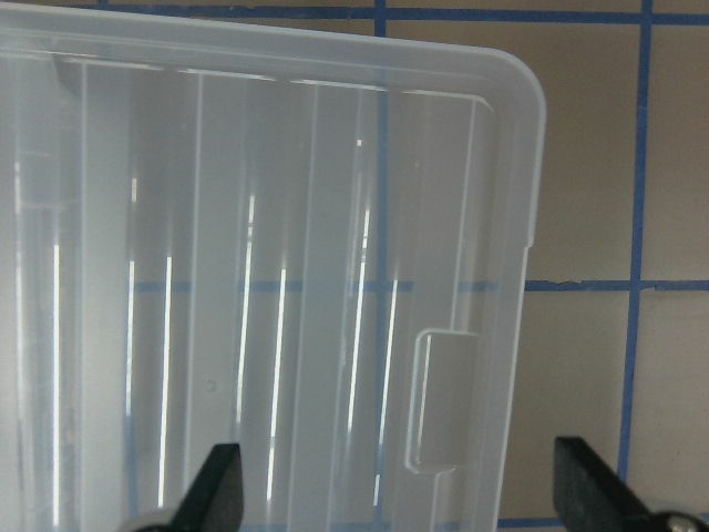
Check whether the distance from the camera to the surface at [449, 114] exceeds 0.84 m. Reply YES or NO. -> NO.
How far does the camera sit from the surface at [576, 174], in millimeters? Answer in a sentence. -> From where the picture was taken, the surface at [576, 174] is about 476 mm away.
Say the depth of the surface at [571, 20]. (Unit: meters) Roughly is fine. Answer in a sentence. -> Seen from the camera, the surface at [571, 20] lies at a depth of 0.46 m.
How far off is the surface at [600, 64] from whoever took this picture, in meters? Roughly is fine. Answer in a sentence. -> The distance between the lens and the surface at [600, 64] is 0.47 m.
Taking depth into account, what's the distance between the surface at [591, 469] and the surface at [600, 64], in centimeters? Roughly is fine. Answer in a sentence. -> Going straight from the surface at [591, 469] to the surface at [600, 64] covers 44 cm.
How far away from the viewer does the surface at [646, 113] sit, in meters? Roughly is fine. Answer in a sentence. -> The z-distance from the camera to the surface at [646, 113] is 0.47 m.
